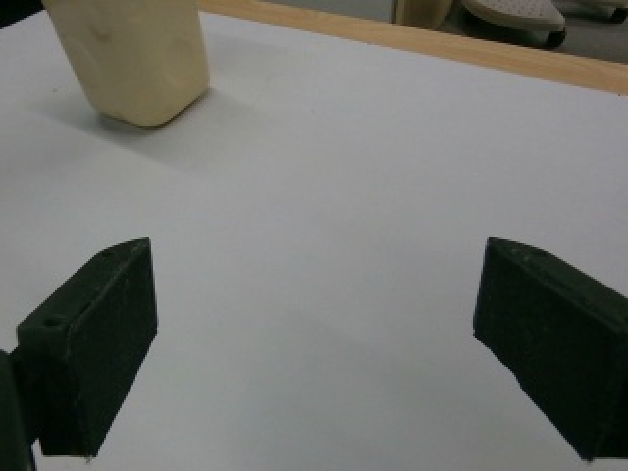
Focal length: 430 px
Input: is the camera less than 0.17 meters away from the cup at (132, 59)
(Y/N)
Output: N.
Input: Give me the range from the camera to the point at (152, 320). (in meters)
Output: 0.089 meters.
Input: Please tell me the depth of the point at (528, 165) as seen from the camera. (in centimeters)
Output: 27.6 centimeters.
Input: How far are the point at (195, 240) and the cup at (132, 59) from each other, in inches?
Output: 5.2 inches.
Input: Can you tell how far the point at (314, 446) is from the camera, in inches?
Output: 6.6 inches.
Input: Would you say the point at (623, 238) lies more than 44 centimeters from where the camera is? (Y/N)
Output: N.
